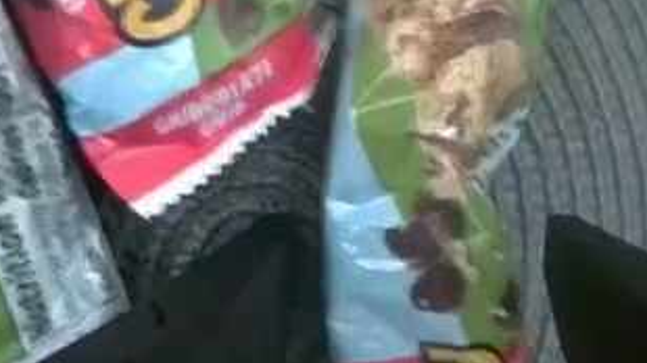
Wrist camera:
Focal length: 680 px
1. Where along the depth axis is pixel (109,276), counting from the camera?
Around 95mm
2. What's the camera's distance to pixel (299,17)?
Around 95mm
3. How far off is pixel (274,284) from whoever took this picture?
Around 93mm
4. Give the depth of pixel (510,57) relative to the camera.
Around 101mm
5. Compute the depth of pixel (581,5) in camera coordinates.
Around 131mm
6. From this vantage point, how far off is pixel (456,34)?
Around 99mm
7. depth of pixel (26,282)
Around 90mm
